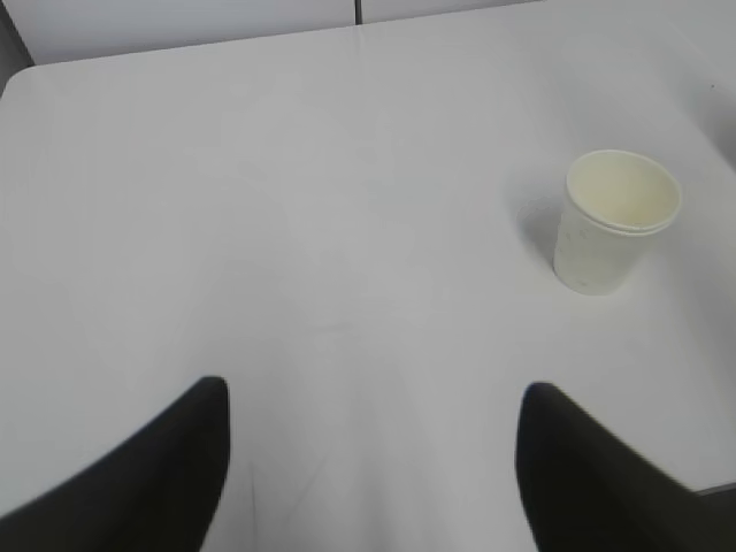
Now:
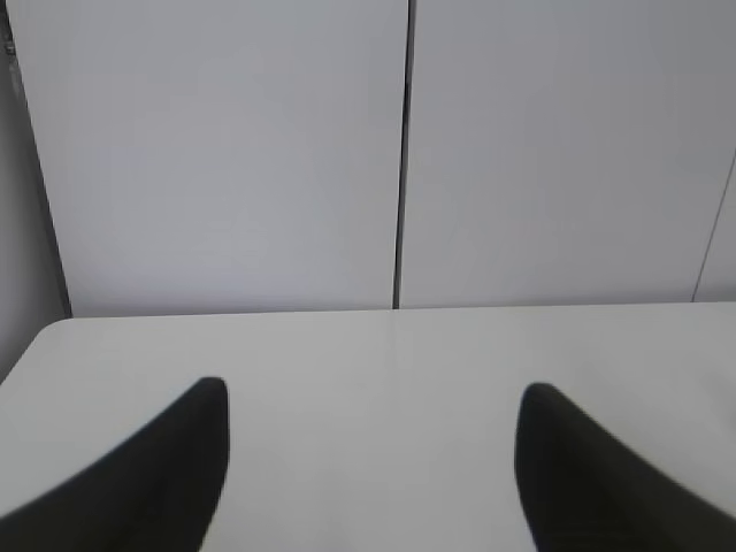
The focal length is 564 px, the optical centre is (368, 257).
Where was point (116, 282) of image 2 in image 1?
[65, 19]
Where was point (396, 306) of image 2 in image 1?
[359, 20]
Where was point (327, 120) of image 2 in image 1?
out of view
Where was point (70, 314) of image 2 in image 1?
[30, 60]
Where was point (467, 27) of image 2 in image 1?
out of view
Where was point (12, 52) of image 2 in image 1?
out of view
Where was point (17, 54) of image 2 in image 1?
out of view
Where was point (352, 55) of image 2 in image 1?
out of view
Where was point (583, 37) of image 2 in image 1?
out of view
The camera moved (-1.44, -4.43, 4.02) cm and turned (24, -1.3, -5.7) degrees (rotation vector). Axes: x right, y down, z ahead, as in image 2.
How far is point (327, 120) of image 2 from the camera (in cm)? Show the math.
Match in image 1: out of view, so can't triangulate
Depth ≈ 61.9 cm
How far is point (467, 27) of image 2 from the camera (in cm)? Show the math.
Match in image 1: out of view, so can't triangulate
Depth ≈ 58.5 cm
